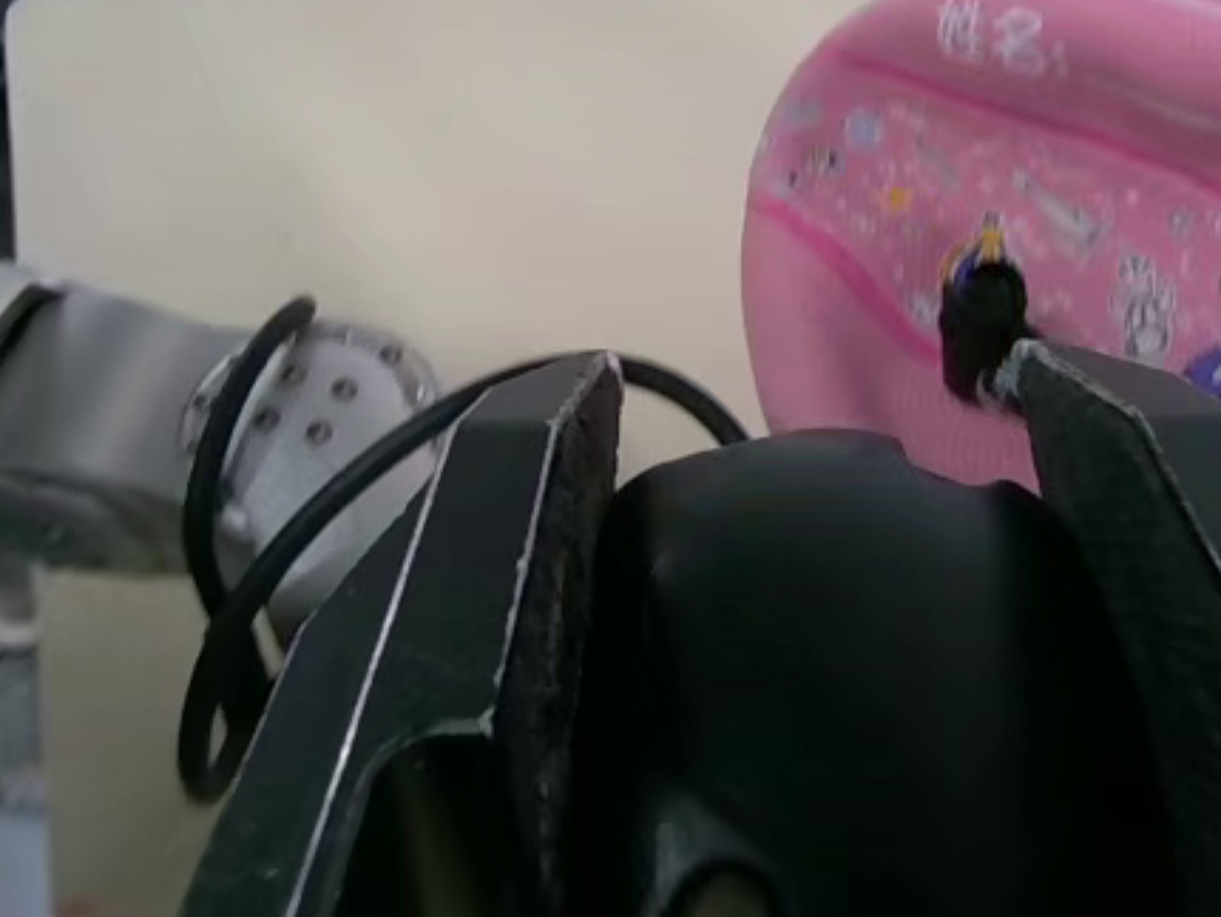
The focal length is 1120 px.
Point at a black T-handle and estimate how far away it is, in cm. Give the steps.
Pixel: (836, 694)
Opposite edges: (586, 718), (1137, 718)
Size in pixels = 1137 − 586 = 551 px
Physical size ≈ 3.4 cm
Depth = focal length × physical size ÷ size in pixels = 1120 × 3.4 ÷ 551 = 6.9 cm
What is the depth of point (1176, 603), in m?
0.064
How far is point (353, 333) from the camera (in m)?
0.260
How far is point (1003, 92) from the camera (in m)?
0.241
